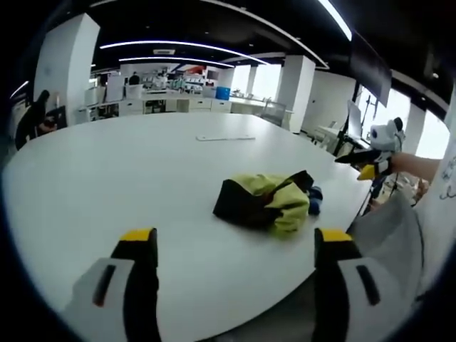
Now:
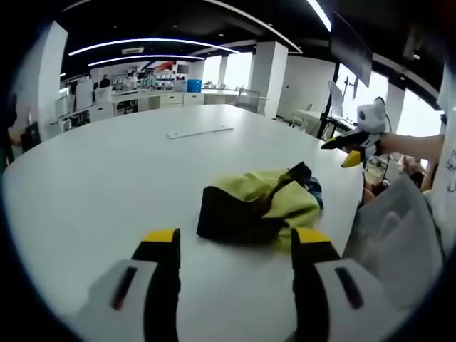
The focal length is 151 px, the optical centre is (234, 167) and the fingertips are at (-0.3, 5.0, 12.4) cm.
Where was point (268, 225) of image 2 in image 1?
[269, 214]
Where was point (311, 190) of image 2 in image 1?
[312, 196]
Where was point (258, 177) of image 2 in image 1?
[267, 177]
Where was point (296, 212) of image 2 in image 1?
[291, 205]
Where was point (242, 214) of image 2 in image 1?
[250, 203]
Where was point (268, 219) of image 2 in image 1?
[268, 208]
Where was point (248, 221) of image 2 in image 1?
[254, 209]
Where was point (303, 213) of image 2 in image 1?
[296, 206]
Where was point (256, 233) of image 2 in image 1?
[259, 219]
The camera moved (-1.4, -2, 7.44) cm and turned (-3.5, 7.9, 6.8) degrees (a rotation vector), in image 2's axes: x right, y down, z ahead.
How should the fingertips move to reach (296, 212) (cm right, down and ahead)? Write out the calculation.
Match in image 1: (291, 205)
Lens distortion: small
With the camera's turn undone = (291, 205) rotated by (3.5, -7.9, -6.8) degrees = (271, 189)
Disparity in x = 271 - 296 = -25 px
Pixels from centre = 271 - 234 = 37 px
Depth = (focal length × move right - pixels from centre × move ahead) / disparity = (151 × (-1.4) - 37 × 7.44) / (-25) = (-211.4 - 275.28) / (-25) = -486.68 / (-25) = 19.5 cm
Right of the camera ≈ 8.8 cm
Down from the camera ≈ 6.4 cm
Offset = (right, down, depth) - fingertips = (8.8, 6.4, 19.5) - (-0.3, 5.0, 12.4) = (9.1, 1.4, 7.1) cm
Between the fingers? no
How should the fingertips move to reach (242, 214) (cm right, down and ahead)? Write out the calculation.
Match in image 1: (250, 203)
Lens distortion: small
With the camera's turn undone = (250, 203) rotated by (3.5, -7.9, -6.8) degrees = (233, 192)
Disparity in y = 192 - 214 = -22 px
Pixels from centre = 192 - 167 = 25 px
Depth = (focal length × move down - pixels from centre × move ahead) / disparity = (151 × (-2) - 25 × 7.44) / (-22) = (-302 - 186) / (-22) = -488 / (-22) = 22.2 cm
Right of the camera ≈ 1.2 cm
Down from the camera ≈ 7.1 cm
Offset = (right, down, depth) - fingertips = (1.2, 7.1, 22.2) - (-0.3, 5.0, 12.4) = (1.5, 2.1, 9.8) cm
Between the fingers? no
